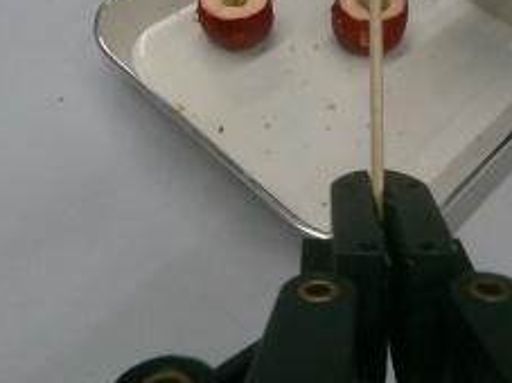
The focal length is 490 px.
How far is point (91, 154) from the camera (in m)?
0.17
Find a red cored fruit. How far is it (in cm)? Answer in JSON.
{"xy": [235, 16], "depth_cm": 18.2}
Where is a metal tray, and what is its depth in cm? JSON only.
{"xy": [486, 64], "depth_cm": 20.1}
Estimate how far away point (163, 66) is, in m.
0.19
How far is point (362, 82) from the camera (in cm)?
19.1
